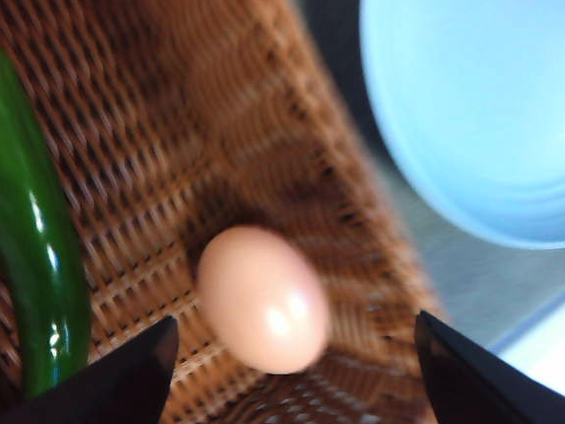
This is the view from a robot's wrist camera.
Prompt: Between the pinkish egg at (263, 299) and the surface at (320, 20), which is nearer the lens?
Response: The pinkish egg at (263, 299)

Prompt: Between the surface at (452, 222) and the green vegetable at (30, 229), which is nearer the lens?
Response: The green vegetable at (30, 229)

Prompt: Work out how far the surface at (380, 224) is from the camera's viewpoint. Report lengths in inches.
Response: Roughly 6 inches

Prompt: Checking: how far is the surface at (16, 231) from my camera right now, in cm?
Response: Roughly 14 centimeters

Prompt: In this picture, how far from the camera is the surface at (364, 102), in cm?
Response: Roughly 22 centimeters

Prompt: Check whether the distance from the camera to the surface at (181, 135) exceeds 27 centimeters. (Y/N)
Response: N

